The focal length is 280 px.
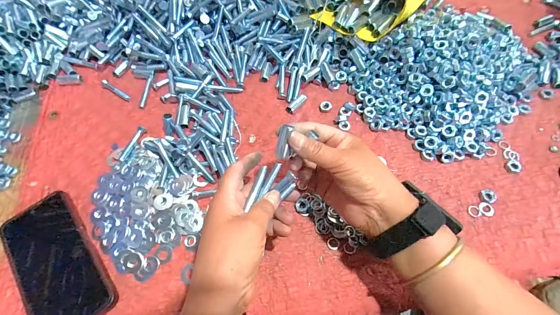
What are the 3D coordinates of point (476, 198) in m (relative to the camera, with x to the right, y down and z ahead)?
(0.245, 0.051, 0.354)

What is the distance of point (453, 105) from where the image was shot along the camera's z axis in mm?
385

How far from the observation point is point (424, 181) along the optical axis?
36.8 cm

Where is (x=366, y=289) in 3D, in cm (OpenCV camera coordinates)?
(9.5, 14.6, 31.2)

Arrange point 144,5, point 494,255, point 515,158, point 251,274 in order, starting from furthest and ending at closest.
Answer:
point 144,5
point 515,158
point 494,255
point 251,274

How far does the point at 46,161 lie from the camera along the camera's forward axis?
1.292 ft

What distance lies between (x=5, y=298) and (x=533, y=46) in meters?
0.806

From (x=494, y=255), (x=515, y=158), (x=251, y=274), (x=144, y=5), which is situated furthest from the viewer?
(x=144, y=5)

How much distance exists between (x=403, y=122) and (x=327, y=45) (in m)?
0.171

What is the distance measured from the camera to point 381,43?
0.420 meters

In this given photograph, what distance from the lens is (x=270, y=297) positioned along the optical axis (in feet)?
1.015

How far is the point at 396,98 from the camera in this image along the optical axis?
408mm

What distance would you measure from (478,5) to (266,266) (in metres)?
0.584

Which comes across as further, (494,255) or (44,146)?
(44,146)

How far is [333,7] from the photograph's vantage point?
463 millimetres

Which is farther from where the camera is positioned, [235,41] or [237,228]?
[235,41]

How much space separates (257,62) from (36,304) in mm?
419

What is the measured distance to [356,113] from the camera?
0.416m

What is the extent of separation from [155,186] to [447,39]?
0.433 m

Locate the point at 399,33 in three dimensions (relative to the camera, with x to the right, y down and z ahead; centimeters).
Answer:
(17.2, -17.8, 40.8)

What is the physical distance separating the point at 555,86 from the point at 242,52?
480 millimetres

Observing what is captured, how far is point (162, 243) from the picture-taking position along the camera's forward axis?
0.334 meters

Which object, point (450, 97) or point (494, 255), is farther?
point (450, 97)
